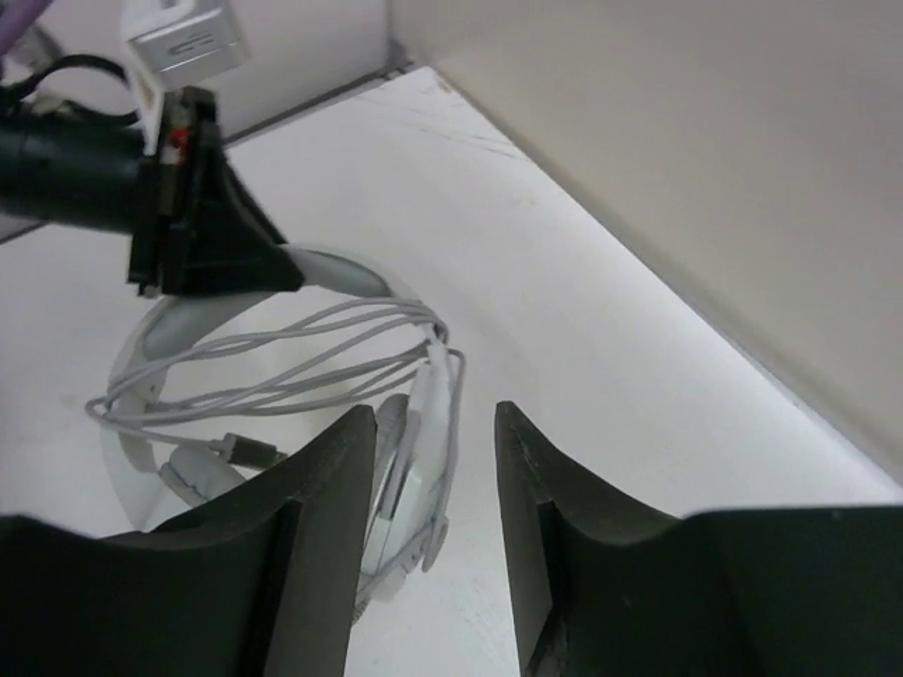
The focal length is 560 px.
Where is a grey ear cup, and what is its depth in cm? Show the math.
Position in the image: (195, 473)
Opposite edges: (181, 496), (218, 455)
Span in the image = √((218 - 181)² + (496 - 455)²) = 55 px
Physical span ≈ 2.7 cm
Depth = focal length × physical span / span in the image = 560 × 2.7 / 55 = 27.5 cm
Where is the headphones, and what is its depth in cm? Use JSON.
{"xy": [415, 454], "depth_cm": 28.7}
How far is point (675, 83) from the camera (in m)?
0.511
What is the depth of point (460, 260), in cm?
65.0
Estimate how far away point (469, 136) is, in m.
0.753
